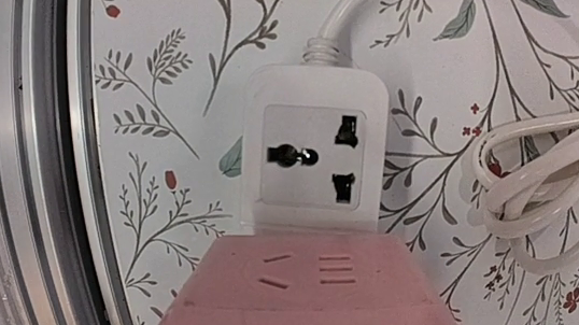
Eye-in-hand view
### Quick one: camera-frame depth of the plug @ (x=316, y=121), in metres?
0.120

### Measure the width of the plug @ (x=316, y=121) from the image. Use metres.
0.047

